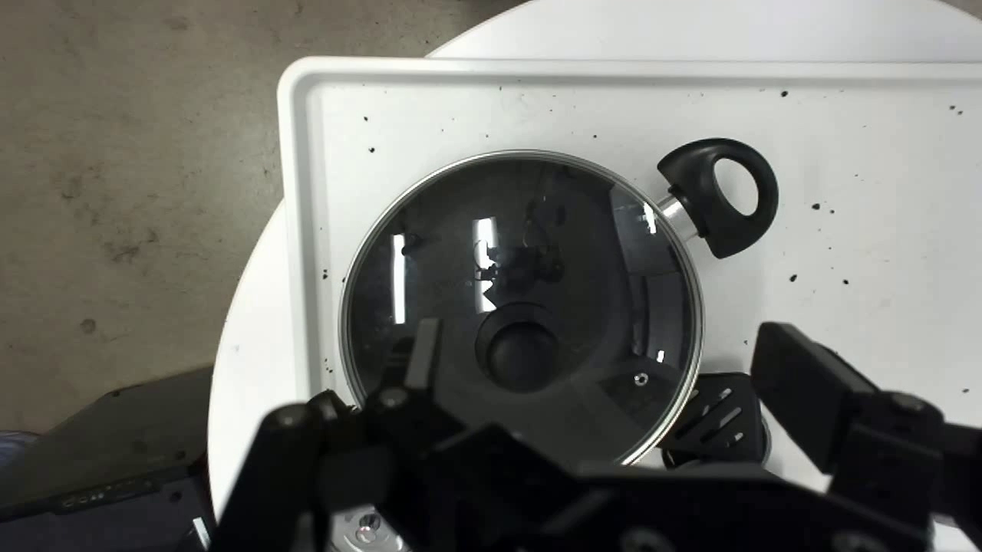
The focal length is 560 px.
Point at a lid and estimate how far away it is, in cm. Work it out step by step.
Position in the image: (523, 250)
Opposite edges: (362, 246), (695, 349)
Apparent size = √((695 − 362)² + (349 − 246)²) = 349 px
Physical size ≈ 24.1 cm
Depth = focal length × physical size / apparent size = 560 × 24.1 / 349 = 38.7 cm
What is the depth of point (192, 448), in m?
0.857
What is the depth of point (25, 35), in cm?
114.0
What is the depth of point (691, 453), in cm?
50.1
